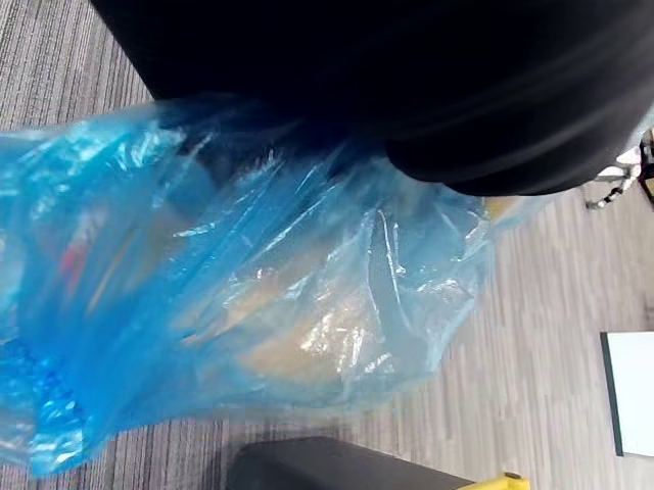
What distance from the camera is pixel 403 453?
85.6 cm

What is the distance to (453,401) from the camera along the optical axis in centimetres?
103.3

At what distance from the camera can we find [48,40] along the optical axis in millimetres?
500

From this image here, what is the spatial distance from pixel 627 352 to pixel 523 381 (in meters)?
1.410

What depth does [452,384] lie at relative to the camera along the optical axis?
104.4 centimetres

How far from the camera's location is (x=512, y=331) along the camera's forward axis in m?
1.370

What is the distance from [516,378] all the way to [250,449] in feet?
3.939

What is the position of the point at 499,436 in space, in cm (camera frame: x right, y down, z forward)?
(62.4, 68.5, 117.1)

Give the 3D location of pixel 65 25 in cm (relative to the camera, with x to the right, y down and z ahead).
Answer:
(-45.6, -39.2, 51.8)

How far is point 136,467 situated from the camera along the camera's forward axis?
493mm

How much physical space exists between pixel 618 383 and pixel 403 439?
219.8cm

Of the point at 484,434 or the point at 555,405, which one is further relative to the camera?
the point at 555,405

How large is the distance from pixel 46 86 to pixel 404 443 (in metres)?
1.098

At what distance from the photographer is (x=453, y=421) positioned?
1017 millimetres

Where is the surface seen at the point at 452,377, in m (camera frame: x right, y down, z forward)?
(0.400, 0.414, 1.050)

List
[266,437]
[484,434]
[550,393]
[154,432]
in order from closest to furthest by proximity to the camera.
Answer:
[154,432]
[266,437]
[484,434]
[550,393]

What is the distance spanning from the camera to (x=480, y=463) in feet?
3.521

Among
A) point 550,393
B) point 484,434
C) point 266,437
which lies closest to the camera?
point 266,437

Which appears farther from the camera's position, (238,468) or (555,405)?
(555,405)

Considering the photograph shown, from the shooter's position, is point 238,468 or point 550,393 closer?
point 238,468

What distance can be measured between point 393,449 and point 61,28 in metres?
1.150

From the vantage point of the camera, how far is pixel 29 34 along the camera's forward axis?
48.4 centimetres

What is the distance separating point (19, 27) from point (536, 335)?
197.2 cm
